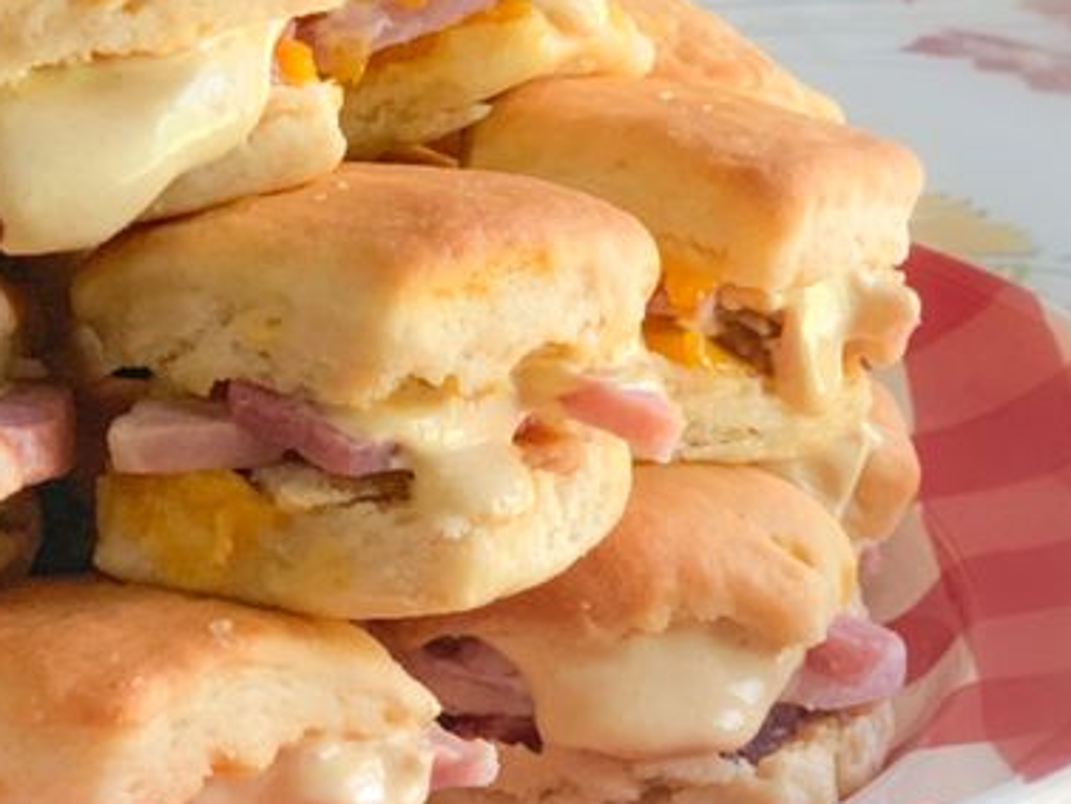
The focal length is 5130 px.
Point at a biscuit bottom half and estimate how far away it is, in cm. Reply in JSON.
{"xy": [356, 532], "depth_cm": 59.8}
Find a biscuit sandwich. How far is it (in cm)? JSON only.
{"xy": [146, 779], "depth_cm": 55.7}
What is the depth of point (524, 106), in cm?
66.4
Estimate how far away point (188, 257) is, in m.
0.602
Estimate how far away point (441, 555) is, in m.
0.596
